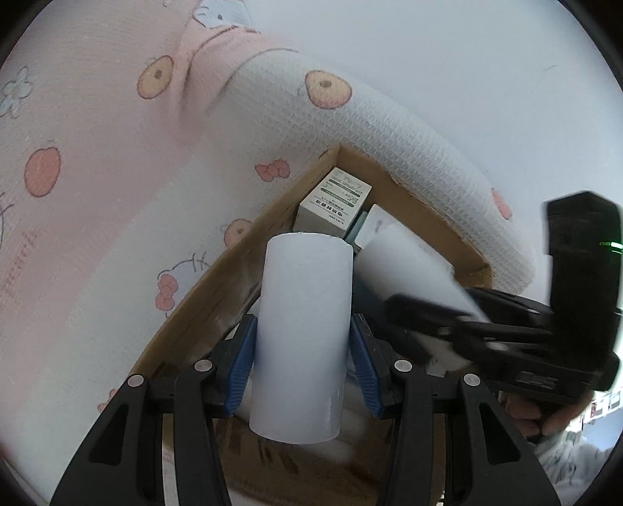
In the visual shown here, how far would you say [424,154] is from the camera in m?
0.23

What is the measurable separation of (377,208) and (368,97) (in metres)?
0.14

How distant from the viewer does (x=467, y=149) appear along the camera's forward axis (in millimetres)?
250

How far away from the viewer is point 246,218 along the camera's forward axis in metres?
0.38

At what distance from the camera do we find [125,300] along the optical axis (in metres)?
0.25

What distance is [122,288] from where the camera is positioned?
259mm

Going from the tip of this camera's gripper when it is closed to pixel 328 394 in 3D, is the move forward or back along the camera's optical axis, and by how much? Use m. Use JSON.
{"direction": "back", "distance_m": 0.036}

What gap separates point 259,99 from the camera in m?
0.25

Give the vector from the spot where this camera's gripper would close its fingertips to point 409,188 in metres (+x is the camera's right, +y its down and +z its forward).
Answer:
(0.117, -0.119, 0.123)

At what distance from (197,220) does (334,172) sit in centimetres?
22.8

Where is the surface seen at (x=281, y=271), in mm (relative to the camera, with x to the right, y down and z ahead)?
(-13, 5, 107)

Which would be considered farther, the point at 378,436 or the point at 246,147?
the point at 246,147

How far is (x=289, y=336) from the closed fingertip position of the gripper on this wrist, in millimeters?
35

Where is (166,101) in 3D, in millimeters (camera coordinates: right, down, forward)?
(-220, -245, 257)

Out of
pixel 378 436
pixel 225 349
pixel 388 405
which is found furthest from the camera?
pixel 378 436

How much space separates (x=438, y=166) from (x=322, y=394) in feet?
0.84

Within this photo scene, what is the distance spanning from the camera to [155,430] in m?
0.05

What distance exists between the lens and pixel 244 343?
9.2 cm

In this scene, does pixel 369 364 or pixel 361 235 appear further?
pixel 361 235

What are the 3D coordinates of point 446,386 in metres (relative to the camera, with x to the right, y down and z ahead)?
(0.050, 0.046, 0.067)

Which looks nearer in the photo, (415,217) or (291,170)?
(415,217)

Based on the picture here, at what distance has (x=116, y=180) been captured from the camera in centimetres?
26.5

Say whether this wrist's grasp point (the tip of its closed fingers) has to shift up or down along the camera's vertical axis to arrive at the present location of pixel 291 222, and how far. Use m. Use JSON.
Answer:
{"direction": "up", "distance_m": 0.071}

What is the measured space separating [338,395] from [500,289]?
0.28 meters

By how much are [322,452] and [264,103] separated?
1.421 ft

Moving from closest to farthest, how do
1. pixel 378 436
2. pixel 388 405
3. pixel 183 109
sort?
pixel 388 405
pixel 378 436
pixel 183 109

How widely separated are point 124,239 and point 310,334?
350 mm
